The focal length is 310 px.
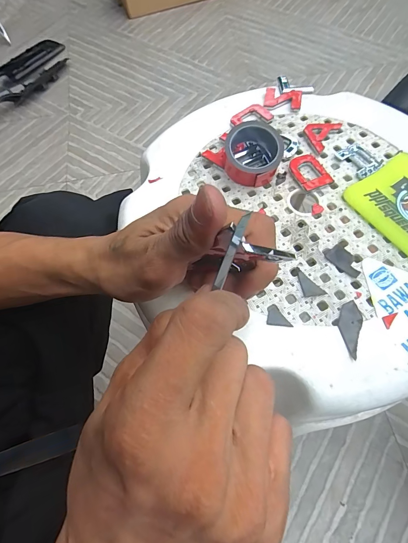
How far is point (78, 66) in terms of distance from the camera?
105.1cm

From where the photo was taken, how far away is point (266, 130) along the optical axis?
260 millimetres

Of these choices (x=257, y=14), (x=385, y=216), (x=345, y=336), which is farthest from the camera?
(x=257, y=14)

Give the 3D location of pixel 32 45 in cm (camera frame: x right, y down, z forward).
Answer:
(-59.3, -78.1, 107.6)

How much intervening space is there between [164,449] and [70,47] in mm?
1408

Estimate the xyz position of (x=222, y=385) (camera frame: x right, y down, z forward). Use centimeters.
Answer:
(0.7, 4.1, 11.2)

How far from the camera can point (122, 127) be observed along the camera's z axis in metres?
0.931

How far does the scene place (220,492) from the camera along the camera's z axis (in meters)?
0.094

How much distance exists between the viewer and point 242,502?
3.93 inches

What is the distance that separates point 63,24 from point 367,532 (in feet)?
5.508

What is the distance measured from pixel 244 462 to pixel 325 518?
1.876ft

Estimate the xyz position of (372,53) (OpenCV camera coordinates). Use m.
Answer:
(0.561, -0.726, 1.041)

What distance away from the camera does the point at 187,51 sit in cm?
108.4

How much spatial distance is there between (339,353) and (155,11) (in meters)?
1.441

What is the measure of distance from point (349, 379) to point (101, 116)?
102.7 centimetres

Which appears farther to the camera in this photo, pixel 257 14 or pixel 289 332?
pixel 257 14

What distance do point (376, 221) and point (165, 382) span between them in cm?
23.1

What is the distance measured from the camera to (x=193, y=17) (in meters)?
1.155

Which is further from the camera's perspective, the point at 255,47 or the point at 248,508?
the point at 255,47

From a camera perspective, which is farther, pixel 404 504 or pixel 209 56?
pixel 209 56

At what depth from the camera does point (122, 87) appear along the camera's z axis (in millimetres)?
1022

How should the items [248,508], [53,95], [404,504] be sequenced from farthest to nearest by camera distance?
[53,95]
[404,504]
[248,508]

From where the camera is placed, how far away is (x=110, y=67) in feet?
3.462
